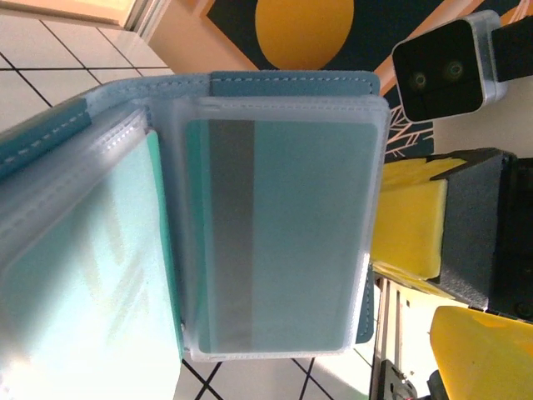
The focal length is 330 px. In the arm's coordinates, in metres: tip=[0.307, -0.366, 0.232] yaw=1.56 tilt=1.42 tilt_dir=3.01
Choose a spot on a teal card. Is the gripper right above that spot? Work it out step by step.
Teal card: at (291, 233)
Spot straight below the gripper: (242, 340)
Error right in the picture ≈ -0.010 m (measured in the arm's xy plane; from this camera angle, the point appears right of the landing spot)
Error up in the picture ≈ 0.012 m
Picture right, in the arm's axes = (cos(yaw), sin(yaw)) = (cos(1.56), sin(1.56)) = (0.011, 1.000)
Picture up, in the arm's axes = (-sin(yaw), cos(yaw)) = (-1.000, 0.011)
Move = error right × picture right + error up × picture up = -0.010 × (0.011, 1.000) + 0.012 × (-1.000, 0.011) = (-0.012, -0.010) m
Goal = tip + move = (0.307, -0.366) + (-0.012, -0.010) = (0.295, -0.376) m
Distance to move = √((-0.012)² + (-0.010)²) = 0.016 m
Lined up (within 0.02 m)? 0.016 < 0.02, so yes
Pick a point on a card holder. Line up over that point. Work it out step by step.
Card holder: at (283, 83)
Spot straight below the gripper: (242, 340)
Error right in the picture ≈ -0.029 m (measured in the arm's xy plane; from this camera angle, the point appears right of the landing spot)
Error up in the picture ≈ 0.045 m
Picture right, in the arm's axes = (cos(yaw), sin(yaw)) = (cos(1.56), sin(1.56)) = (0.011, 1.000)
Picture up, in the arm's axes = (-sin(yaw), cos(yaw)) = (-1.000, 0.011)
Move = error right × picture right + error up × picture up = -0.029 × (0.011, 1.000) + 0.045 × (-1.000, 0.011) = (-0.045, -0.029) m
Goal = tip + move = (0.307, -0.366) + (-0.045, -0.029) = (0.262, -0.395) m
Distance to move = √((-0.045)² + (-0.029)²) = 0.054 m
Already lined up (within 0.02 m)? 0.054 ≥ 0.02, so no
